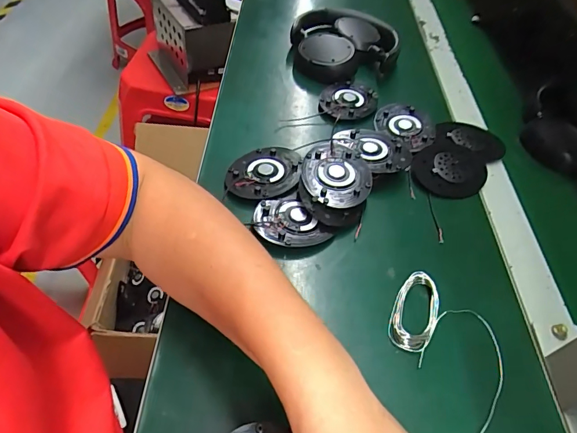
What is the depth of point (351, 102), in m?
0.497
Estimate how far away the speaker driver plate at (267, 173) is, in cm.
41.4
